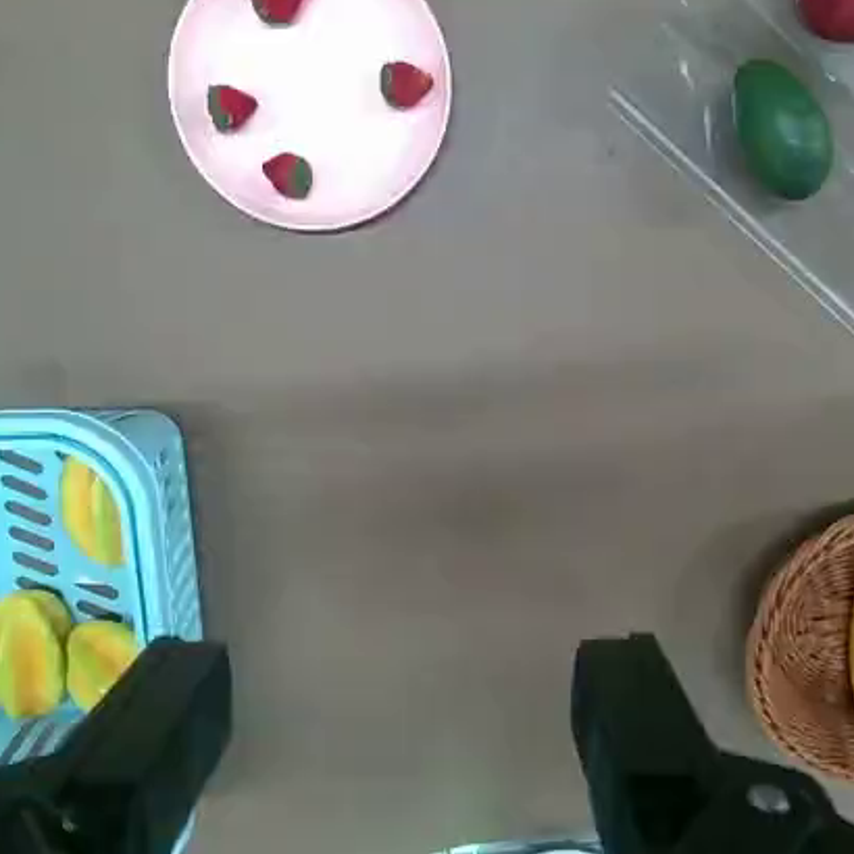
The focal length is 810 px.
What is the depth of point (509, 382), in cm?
63.6
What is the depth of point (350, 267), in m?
0.61
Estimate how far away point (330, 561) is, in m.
0.66
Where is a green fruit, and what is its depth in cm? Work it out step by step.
Pixel: (784, 134)
Edge pixels: (759, 59), (805, 196)
Size in pixels = √((805 − 759)² + (196 − 59)²) = 145 px
True size ≈ 9.5 cm
Distance from the camera = focal length × true size / size in pixels = 810 × 9.5 / 145 = 53.1 cm
